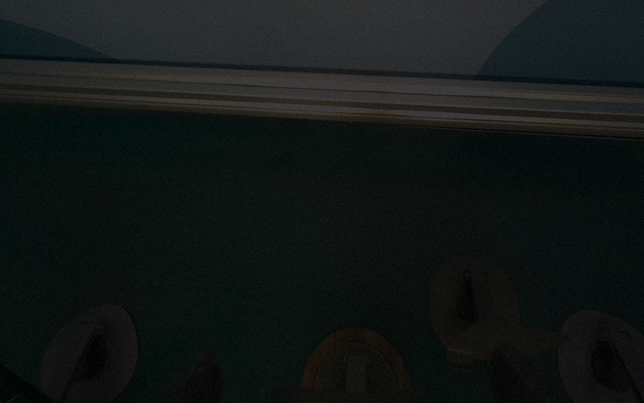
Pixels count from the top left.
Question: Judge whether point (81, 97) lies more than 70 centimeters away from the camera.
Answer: No.

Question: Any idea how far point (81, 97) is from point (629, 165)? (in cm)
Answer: About 59.2 centimeters.

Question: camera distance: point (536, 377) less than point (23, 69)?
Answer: Yes.

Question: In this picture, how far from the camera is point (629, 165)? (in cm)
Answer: About 30.8 centimeters.

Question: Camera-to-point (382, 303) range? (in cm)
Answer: About 28.9 centimeters.

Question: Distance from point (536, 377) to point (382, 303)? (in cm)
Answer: About 22.2 centimeters.

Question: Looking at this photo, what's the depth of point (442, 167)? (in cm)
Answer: About 33.5 centimeters.

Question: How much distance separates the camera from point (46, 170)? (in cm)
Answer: About 39.3 centimeters.

